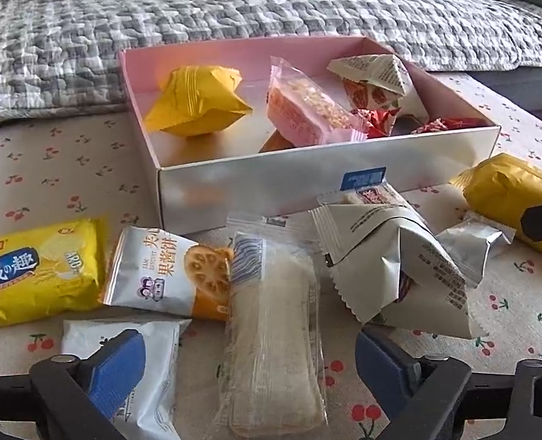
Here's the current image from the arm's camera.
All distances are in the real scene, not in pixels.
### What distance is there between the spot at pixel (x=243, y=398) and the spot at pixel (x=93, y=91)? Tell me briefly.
31.4 cm

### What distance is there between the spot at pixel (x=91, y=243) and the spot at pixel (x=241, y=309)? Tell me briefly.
9.1 cm

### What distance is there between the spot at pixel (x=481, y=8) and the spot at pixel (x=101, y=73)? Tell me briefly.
59.2 cm

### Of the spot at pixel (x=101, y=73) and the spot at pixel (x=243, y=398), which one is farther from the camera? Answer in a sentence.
The spot at pixel (x=101, y=73) is further.

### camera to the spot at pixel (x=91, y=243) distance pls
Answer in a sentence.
Its depth is about 22.1 cm.

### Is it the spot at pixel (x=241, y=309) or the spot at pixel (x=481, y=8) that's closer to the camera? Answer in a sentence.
Pretty sure it's the spot at pixel (x=241, y=309).

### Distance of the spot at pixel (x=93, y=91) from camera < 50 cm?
Yes.

